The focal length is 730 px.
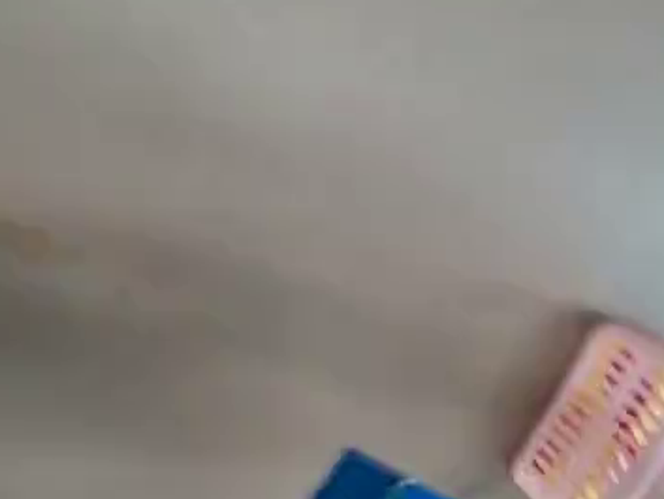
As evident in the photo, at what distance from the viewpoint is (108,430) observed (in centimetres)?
55.7

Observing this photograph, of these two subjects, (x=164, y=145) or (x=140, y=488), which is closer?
(x=164, y=145)

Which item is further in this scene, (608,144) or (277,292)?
(608,144)

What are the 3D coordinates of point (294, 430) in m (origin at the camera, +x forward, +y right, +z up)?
(0.666, -0.035, -0.168)

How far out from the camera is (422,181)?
63.0 cm

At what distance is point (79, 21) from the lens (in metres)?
0.434

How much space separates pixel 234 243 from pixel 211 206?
1.50 inches

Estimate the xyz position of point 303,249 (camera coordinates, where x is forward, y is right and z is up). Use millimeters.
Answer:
(592, -24, -1)

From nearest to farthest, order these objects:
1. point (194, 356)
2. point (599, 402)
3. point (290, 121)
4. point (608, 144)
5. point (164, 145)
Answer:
1. point (164, 145)
2. point (290, 121)
3. point (194, 356)
4. point (608, 144)
5. point (599, 402)

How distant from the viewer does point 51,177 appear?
46.0cm

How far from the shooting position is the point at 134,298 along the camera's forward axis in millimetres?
525

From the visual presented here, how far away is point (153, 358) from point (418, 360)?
0.278 meters

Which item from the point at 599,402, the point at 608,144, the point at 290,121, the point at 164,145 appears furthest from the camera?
the point at 599,402

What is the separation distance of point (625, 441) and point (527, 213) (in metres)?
0.278

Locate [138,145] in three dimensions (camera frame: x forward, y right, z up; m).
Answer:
(0.483, -0.130, 0.069)

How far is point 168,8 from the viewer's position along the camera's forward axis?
0.460m

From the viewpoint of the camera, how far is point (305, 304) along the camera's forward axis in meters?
0.615

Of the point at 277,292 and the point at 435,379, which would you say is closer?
the point at 277,292

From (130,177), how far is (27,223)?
0.074 m

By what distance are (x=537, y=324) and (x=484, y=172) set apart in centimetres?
21.6

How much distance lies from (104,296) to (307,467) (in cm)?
29.3

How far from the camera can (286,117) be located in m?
0.536

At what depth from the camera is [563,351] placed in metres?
0.844
